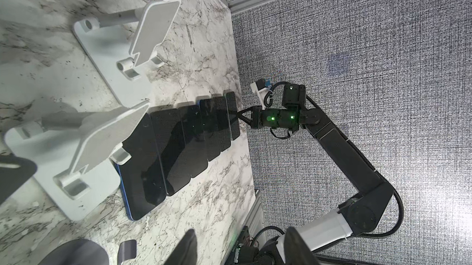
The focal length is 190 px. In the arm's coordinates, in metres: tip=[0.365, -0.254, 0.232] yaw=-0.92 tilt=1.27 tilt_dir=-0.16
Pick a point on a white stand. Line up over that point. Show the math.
White stand: pixel (117, 50)
Going straight down, the gripper lands at: (20, 215)
Gap right in the image: about 0.053 m
Gap up in the image: about 0.200 m
Image right, in the arm's axes = (cos(yaw), sin(yaw)) = (cos(-0.92), sin(-0.92)) = (0.606, -0.796)
Image up, in the arm's axes = (-sin(yaw), cos(yaw)) = (0.796, 0.606)
Move = gap right * image right + gap up * image up = 0.053 * (0.606, -0.796) + 0.200 * (0.796, 0.606) = (0.191, 0.079) m
Target = tip + move = (0.365, -0.254) + (0.191, 0.079) = (0.556, -0.175) m
Distance to move = sqrt(0.191^2 + 0.079^2) = 0.207 m
Lined up before the move (within 0.02 m)? 0.207 >= 0.02, so no
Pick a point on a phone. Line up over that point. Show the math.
Phone: pixel (141, 175)
Going straight down, the gripper lands at: (20, 215)
Gap right in the image: about 0.120 m
Gap up in the image: about 0.039 m
Image right, in the arm's axes = (cos(yaw), sin(yaw)) = (cos(-0.92), sin(-0.92)) = (0.606, -0.796)
Image up, in the arm's axes = (-sin(yaw), cos(yaw)) = (0.796, 0.606)
Move = gap right * image right + gap up * image up = 0.120 * (0.606, -0.796) + 0.039 * (0.796, 0.606) = (0.104, -0.072) m
Target = tip + move = (0.365, -0.254) + (0.104, -0.072) = (0.469, -0.326) m
Distance to move = sqrt(0.104^2 + (-0.072)^2) = 0.126 m
Lined up before the move (within 0.02 m)? 0.126 >= 0.02, so no
